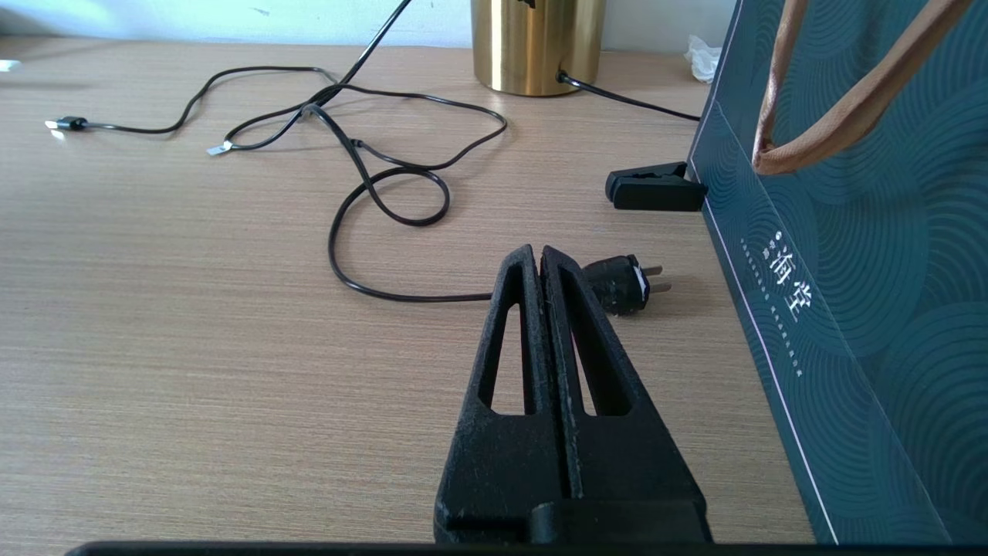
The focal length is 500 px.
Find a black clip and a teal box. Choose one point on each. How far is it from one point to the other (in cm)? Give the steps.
Black clip: pixel (650, 188), depth ≈ 33.5 cm
Teal box: pixel (852, 236), depth ≈ 18.6 cm
Gap across the image ≈ 5.4 cm
Depth gap = 33.5 − 18.6 = 14.9 cm
Straight-line distance = √(gap across the image² + depth gap²) = √(5.4² + 14.9²) = 15.8 cm
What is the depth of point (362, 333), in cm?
26.6
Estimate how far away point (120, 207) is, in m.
0.344
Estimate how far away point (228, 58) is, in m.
0.524
